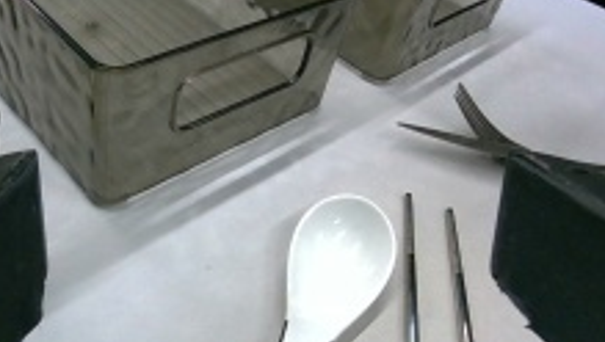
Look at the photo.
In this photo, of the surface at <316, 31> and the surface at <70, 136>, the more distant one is the surface at <316, 31>.
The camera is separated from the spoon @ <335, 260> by 271 mm.
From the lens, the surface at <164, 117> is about 244 mm away.
